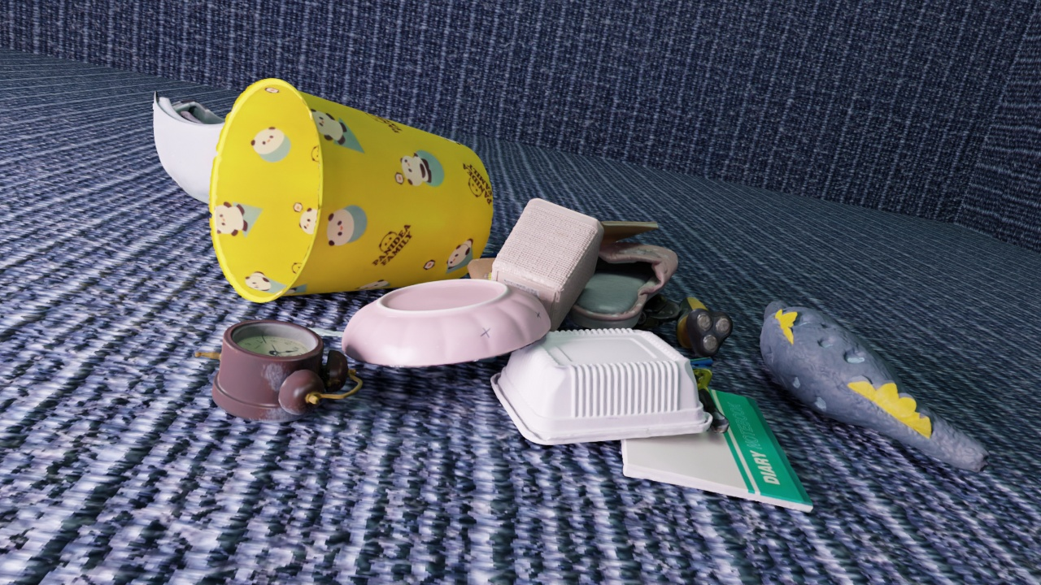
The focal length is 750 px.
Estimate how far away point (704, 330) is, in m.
0.913
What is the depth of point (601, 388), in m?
0.636
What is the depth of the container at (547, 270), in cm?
79.4
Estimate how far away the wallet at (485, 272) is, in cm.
84.6
